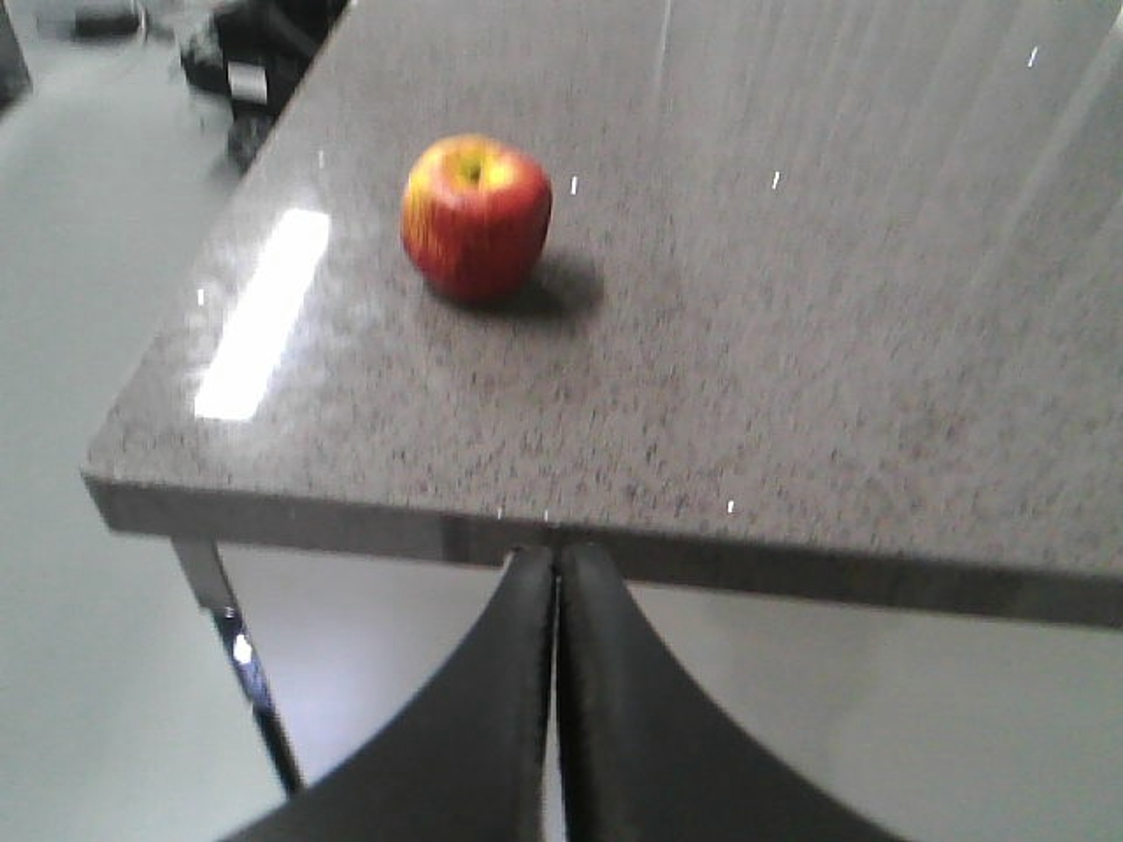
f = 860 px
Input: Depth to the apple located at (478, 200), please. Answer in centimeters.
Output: 38.7
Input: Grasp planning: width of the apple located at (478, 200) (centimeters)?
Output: 6.8
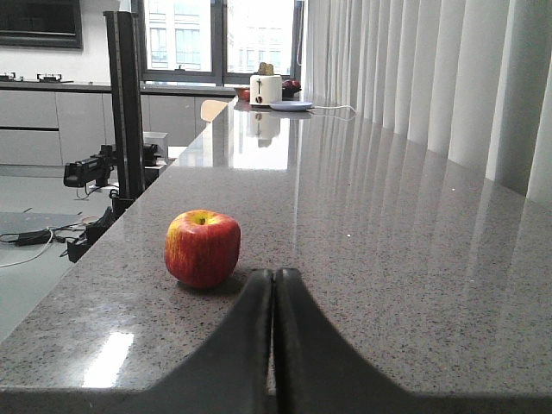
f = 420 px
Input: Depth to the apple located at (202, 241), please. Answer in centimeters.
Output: 38.3
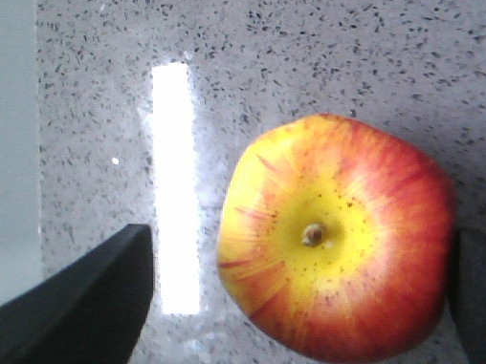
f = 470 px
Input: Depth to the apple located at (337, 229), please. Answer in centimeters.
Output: 11.5
